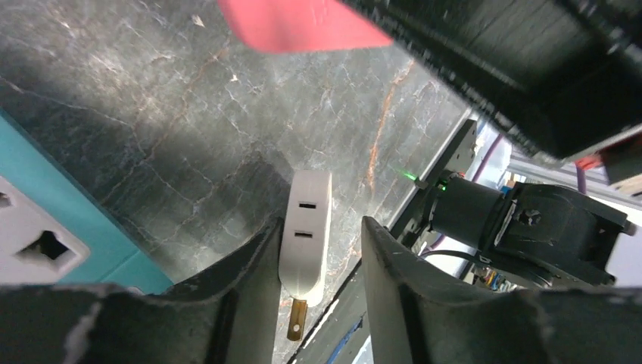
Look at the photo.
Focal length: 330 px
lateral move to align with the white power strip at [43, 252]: left: 6 cm
